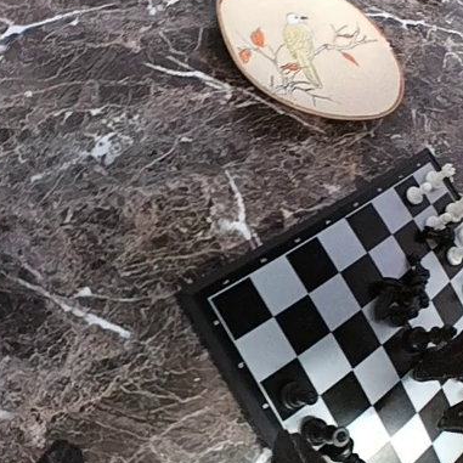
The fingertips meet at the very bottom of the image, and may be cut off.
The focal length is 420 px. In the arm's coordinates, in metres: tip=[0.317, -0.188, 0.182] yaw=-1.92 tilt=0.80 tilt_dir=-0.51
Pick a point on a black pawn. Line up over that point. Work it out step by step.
Black pawn: pixel (294, 395)
Going straight down, the gripper lands at: (136, 416)
Error right in the picture ≈ 0.097 m
Error up in the picture ≈ 0.010 m
Picture right, in the arm's axes = (cos(yaw), sin(yaw)) = (cos(-1.92), sin(-1.92)) = (-0.342, -0.940)
Picture up, in the arm's axes = (-sin(yaw), cos(yaw)) = (0.940, -0.342)
Move = error right · picture right + error up · picture up = 0.097 · (-0.342, -0.940) + 0.010 · (0.940, -0.342) = (-0.024, -0.095) m
Target = tip + move = (0.317, -0.188) + (-0.024, -0.095) = (0.293, -0.283) m
Distance to move = √((-0.024)² + (-0.095)²) = 0.098 m
Lined up before moving (within 0.02 m)? 0.098 ≥ 0.02, so no
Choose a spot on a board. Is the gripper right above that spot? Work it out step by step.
Board: pixel (281, 316)
Going straight down, the gripper lands at: (136, 416)
Error right in the picture ≈ 0.095 m
Error up in the picture ≈ 0.063 m
Picture right, in the arm's axes = (cos(yaw), sin(yaw)) = (cos(-1.92), sin(-1.92)) = (-0.342, -0.940)
Picture up, in the arm's axes = (-sin(yaw), cos(yaw)) = (0.940, -0.342)
Move = error right · picture right + error up · picture up = 0.095 · (-0.342, -0.940) + 0.063 · (0.940, -0.342) = (0.027, -0.111) m
Target = tip + move = (0.317, -0.188) + (0.027, -0.111) = (0.344, -0.299) m
Distance to move = √(0.027² + (-0.111)²) = 0.114 m
Lined up (within 0.02 m)? 0.114 ≥ 0.02, so no
